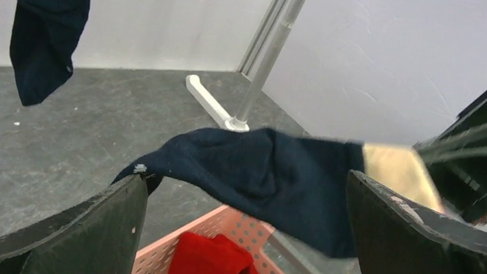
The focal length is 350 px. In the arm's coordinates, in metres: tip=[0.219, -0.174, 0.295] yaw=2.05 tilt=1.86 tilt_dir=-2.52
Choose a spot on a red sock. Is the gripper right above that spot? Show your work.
Red sock: at (210, 263)
Where the gripper would land: below the image
Gap right in the image ≈ 0.047 m
Gap up in the image ≈ 0.110 m
Image right, in the arm's axes = (cos(yaw), sin(yaw)) = (cos(2.05), sin(2.05)) = (-0.461, 0.887)
Image up, in the arm's axes = (-sin(yaw), cos(yaw)) = (-0.887, -0.461)
Move = gap right · image right + gap up · image up = 0.047 · (-0.461, 0.887) + 0.110 · (-0.887, -0.461) = (-0.119, -0.009) m
Target = tip + move = (0.219, -0.174) + (-0.119, -0.009) = (0.100, -0.183) m
Length of the move = √((-0.119)² + (-0.009)²) = 0.119 m
Lined up (within 0.02 m)? 0.119 ≥ 0.02, so no
